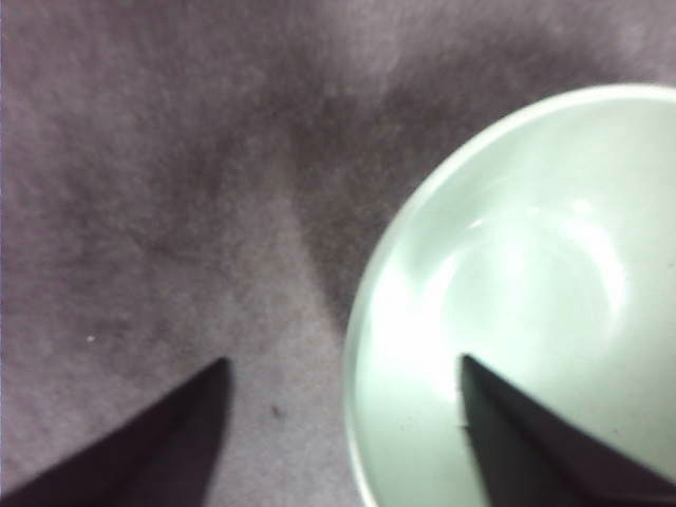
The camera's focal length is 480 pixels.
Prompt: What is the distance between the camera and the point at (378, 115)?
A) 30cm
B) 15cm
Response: B)

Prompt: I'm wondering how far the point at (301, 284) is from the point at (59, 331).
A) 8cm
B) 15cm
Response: A)

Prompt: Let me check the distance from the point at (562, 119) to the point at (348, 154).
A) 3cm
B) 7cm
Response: B)

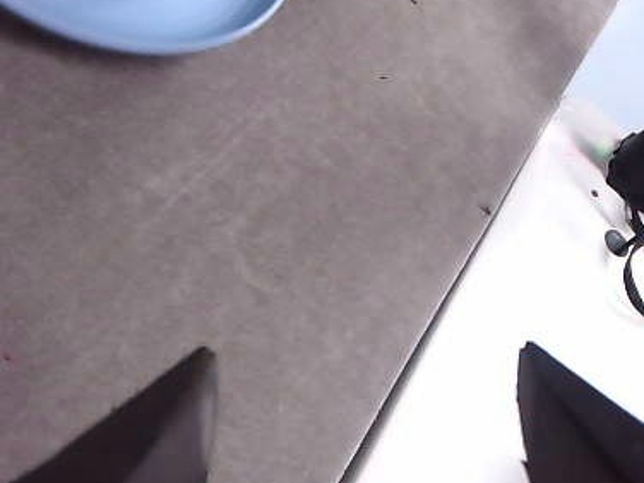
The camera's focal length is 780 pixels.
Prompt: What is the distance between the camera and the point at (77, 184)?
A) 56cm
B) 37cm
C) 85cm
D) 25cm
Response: B)

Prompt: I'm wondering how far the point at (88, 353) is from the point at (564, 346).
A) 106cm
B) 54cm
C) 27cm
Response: C)

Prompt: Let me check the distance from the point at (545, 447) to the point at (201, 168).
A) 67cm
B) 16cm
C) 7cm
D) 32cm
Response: D)

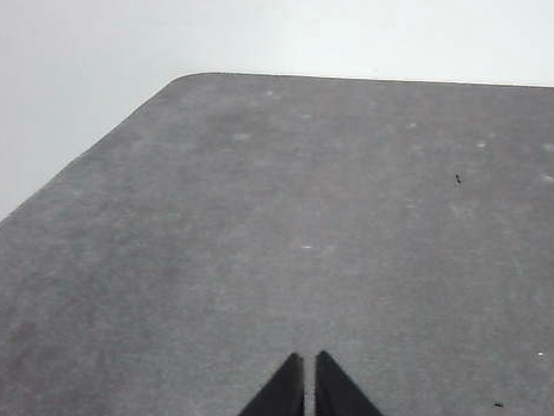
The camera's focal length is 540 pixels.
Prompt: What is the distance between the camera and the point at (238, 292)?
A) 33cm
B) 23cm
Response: A)

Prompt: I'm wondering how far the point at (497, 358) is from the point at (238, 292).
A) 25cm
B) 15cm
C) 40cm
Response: B)

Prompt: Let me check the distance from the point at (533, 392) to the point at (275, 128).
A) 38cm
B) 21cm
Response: A)

